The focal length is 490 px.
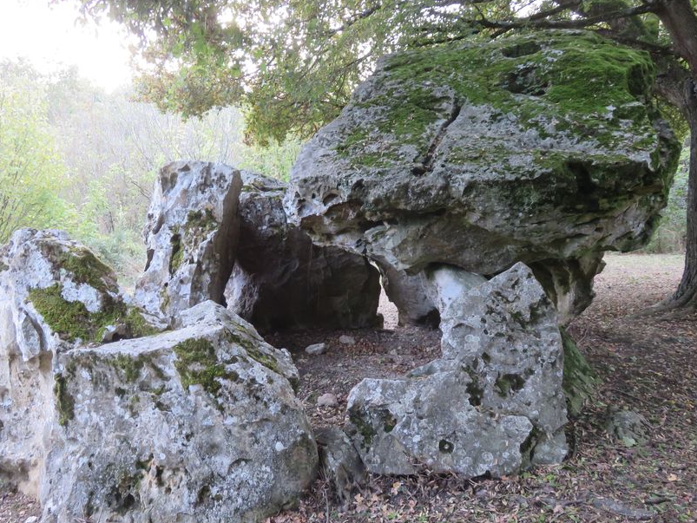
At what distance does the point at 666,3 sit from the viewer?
6.18 meters

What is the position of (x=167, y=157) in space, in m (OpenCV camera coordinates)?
(-6.46, -3.70, 17.35)

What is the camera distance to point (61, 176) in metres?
14.5

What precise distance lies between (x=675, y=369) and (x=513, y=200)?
8.71 ft

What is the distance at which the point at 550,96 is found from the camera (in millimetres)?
4170

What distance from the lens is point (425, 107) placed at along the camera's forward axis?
4487 millimetres

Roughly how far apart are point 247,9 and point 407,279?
4384 mm

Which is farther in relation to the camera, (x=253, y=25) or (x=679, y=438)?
(x=253, y=25)

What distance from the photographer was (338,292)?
6.96 meters

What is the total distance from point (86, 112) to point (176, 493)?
23296 mm

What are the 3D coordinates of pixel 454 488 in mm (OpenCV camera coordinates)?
(645, 1390, 3008)

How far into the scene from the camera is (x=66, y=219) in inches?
568

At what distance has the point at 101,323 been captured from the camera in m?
3.52

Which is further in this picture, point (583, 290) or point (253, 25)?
point (253, 25)

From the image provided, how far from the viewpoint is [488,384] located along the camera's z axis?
3327 millimetres

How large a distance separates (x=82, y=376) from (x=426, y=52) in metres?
4.47

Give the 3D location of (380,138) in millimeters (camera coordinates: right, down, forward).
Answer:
(272, -1053, 4246)

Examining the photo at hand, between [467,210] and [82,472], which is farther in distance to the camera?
[467,210]

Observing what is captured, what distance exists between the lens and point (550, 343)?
11.3ft

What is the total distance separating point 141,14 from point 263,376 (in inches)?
134

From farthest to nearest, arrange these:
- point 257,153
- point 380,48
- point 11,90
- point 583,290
point 257,153
point 11,90
point 380,48
point 583,290

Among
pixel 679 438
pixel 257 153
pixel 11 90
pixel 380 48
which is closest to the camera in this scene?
pixel 679 438

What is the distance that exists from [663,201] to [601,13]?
4046mm
